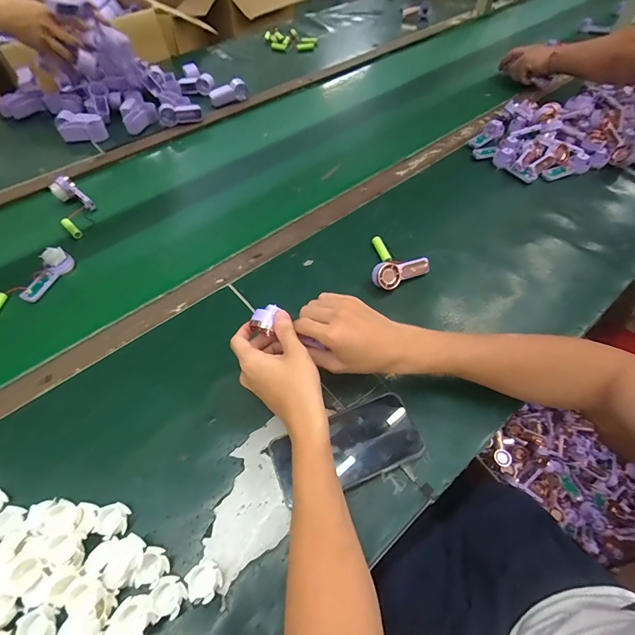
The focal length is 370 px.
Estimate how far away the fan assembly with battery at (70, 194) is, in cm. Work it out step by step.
Edge pixels: (60, 176), (79, 239)
True size ≈ 11.9 cm
Size in pixels = √((79 − 60)² + (239 − 176)²) = 66 px
Distance = focal length × true size / size in pixels = 370 × 11.9 / 66 = 66.7 cm
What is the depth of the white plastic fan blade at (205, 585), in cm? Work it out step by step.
Edge pixels: (203, 560), (203, 604)
True size ≈ 4.1 cm
Size in pixels = 604 − 560 = 44 px
Distance = focal length × true size / size in pixels = 370 × 4.1 / 44 = 34.5 cm
